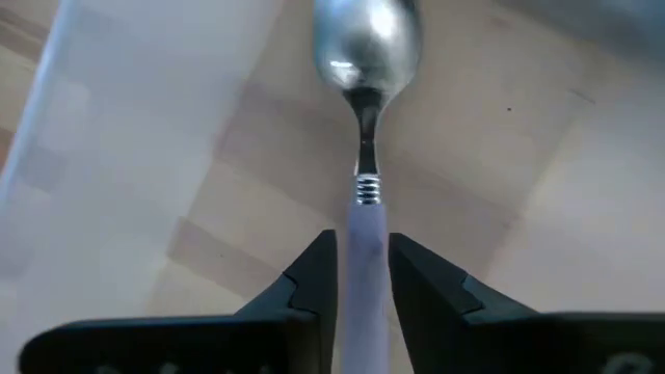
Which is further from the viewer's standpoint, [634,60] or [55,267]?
[55,267]

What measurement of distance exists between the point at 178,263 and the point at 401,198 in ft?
0.293

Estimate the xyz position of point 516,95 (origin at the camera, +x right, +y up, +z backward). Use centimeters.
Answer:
(6.1, 3.2, -11.5)

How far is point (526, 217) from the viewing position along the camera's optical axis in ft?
0.396

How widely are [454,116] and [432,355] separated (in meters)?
0.078

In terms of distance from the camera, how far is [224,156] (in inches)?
4.85

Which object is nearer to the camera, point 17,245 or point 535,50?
point 535,50

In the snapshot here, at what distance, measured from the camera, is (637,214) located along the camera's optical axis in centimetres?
11.9

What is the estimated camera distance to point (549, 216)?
120mm

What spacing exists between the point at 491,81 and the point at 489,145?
0.022 m

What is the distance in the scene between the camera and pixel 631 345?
1.41 inches

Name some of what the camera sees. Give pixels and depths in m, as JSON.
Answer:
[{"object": "lavender-handled spoon", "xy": [366, 124], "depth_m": 0.110}]

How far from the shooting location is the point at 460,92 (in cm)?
11.6

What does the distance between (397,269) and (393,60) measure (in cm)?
6.4

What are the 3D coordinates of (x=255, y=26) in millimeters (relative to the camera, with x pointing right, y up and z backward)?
(-29, 56, -116)

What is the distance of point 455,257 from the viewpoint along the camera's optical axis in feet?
0.407

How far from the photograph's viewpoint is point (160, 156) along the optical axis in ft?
0.408
